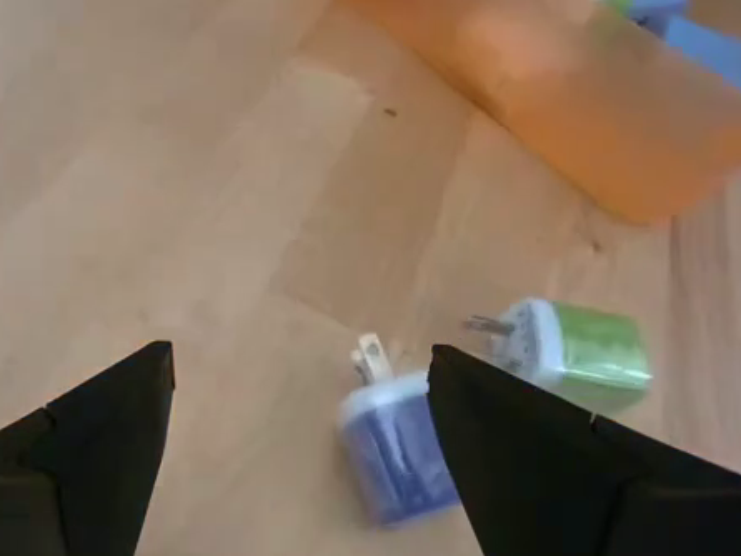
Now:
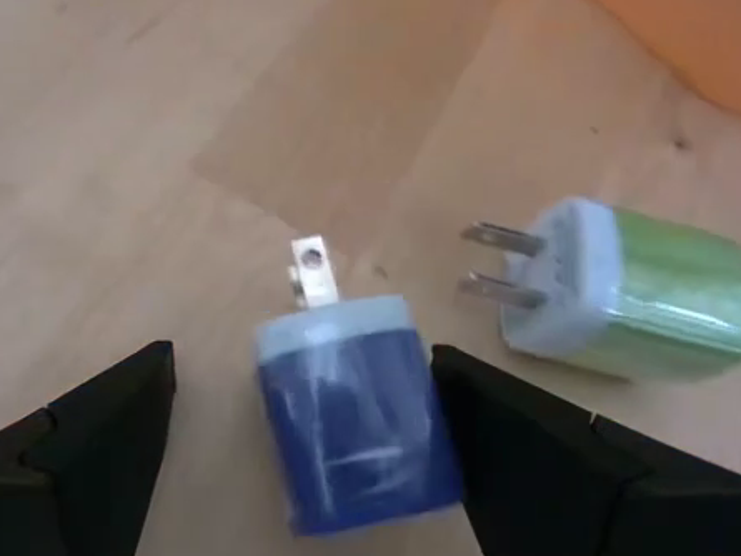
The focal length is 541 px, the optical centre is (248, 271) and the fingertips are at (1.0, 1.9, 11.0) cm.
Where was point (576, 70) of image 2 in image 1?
[519, 198]
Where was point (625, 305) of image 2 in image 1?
[568, 365]
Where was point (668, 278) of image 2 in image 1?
[591, 346]
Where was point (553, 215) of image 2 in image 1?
[517, 309]
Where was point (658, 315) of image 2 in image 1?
[588, 370]
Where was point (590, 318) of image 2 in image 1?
[549, 374]
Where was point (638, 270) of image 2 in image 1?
[573, 342]
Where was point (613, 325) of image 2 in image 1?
[564, 378]
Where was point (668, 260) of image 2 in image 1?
[591, 335]
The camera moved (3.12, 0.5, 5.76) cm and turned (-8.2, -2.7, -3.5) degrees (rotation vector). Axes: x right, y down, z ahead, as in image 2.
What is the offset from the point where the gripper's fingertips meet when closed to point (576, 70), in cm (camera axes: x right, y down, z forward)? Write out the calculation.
Match in image 1: (519, 198)
Lens distortion: small
Corrected for the turn = (519, 198) rotated by (8.2, 2.7, 3.5) degrees = (567, 133)
Disparity in y = 133 − 70 = 63 px
Pixels from centre = 133 − 271 = -138 px
Depth = (focal length × move down − pixels from centre × move ahead) ÷ disparity = (541 × 0.5 − (-138) × 5.76) ÷ 63 = (270.5 − (-794.88)) ÷ 63 = 1065.38 ÷ 63 = 16.9 cm
Right of the camera ≈ 10.5 cm
Down from the camera ≈ -6.3 cm
Offset = (right, down, depth) − fingertips = (10.5, -6.3, 16.9) − (1.0, 1.9, 11.0) = (9.5, -8.2, 5.9) cm
Between the fingers? no
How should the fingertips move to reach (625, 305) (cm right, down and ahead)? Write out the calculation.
Match in image 1: (568, 365)
Lens distortion: small
Corrected for the turn = (568, 365) rotated by (8.2, 2.7, 3.5) degrees = (593, 309)
Disparity in x = 593 − 625 = -32 px
Pixels from centre = 593 − 248 = 345 px
Depth = (focal length × move right − pixels from centre × move ahead) ÷ disparity = (541 × 3.12 − 345 × 5.76) ÷ (-32) = (1687.92 − 1987.2) ÷ (-32) = -299.28 ÷ (-32) = 9.4 cm
Right of the camera = (x − centre x) × depth ÷ focal length = (625 − 248) × 9.4 ÷ 541 = 6.6 cm
Down from the camera = (y − centre y) × depth ÷ focal length = (305 − 271) × 9.4 ÷ 541 = 0.6 cm
Offset = (right, down, depth) − fingertips = (6.6, 0.6, 9.4) − (1.0, 1.9, 11.0) = (5.6, -1.3, -1.6) cm
Between the fingers? no
